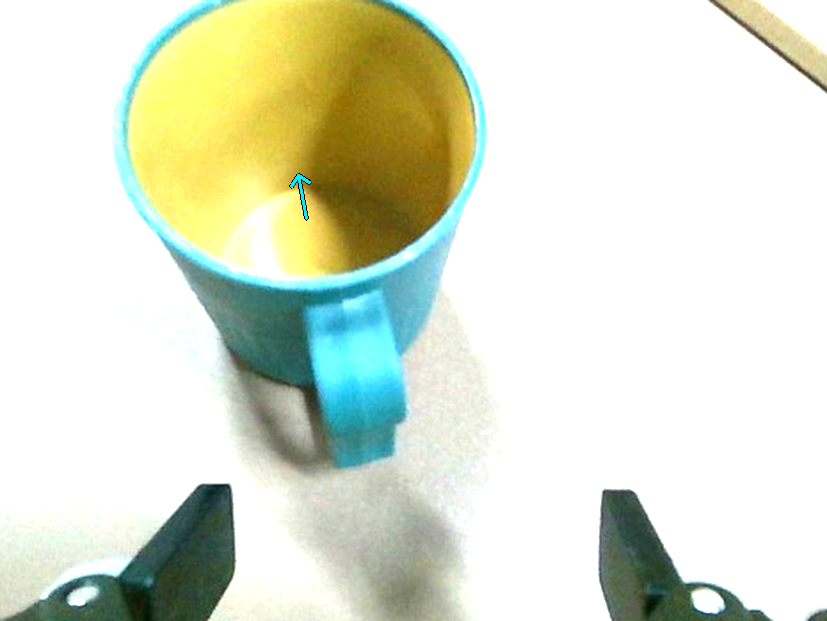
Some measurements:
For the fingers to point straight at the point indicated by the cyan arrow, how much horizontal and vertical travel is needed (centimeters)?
4.7 centimeters to the left and 8.9 centimeters up
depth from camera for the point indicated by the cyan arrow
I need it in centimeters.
24.1 centimeters
